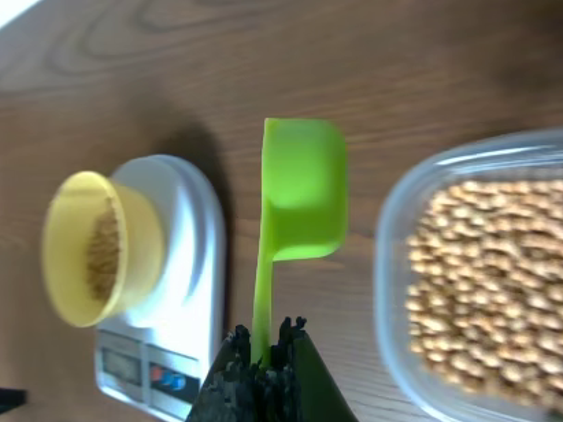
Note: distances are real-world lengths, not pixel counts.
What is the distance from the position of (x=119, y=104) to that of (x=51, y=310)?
0.850 feet

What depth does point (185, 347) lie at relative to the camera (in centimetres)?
34.5

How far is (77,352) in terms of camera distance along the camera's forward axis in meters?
0.474

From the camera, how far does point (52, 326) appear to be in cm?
50.8

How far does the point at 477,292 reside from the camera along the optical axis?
0.654 ft

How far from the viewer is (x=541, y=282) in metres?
0.191

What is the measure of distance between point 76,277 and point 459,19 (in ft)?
1.132

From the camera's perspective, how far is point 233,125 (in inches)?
14.32

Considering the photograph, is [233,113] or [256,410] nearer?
[256,410]

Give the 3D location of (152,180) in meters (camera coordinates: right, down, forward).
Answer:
(-0.105, -0.025, 0.358)

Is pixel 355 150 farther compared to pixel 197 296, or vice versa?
pixel 197 296

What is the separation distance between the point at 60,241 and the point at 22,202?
10.64 inches

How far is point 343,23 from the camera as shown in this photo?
0.311 meters

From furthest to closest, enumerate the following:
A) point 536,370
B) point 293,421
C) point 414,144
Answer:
point 414,144 → point 536,370 → point 293,421

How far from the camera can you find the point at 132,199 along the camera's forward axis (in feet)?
1.076

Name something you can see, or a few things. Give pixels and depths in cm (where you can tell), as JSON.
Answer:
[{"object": "scoop", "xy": [302, 185], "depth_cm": 11.4}, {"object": "clear plastic tub", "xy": [402, 308]}]

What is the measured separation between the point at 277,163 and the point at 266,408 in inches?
2.47

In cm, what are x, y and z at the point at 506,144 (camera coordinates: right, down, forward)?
(8.8, -2.6, 18.0)
